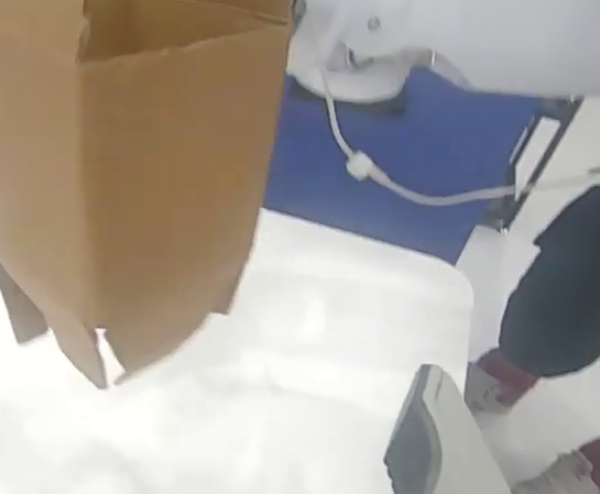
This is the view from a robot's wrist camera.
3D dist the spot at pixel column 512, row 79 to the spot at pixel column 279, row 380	27.0 cm
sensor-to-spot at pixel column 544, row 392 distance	146.9 cm
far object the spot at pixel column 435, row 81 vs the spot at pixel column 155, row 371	the spot at pixel column 435, row 81
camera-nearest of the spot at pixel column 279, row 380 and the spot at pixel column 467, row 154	the spot at pixel column 279, row 380
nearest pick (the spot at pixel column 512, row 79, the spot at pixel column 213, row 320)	the spot at pixel column 512, row 79
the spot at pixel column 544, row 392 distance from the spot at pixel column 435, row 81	106.4 cm
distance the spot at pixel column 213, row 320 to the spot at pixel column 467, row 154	39.2 cm
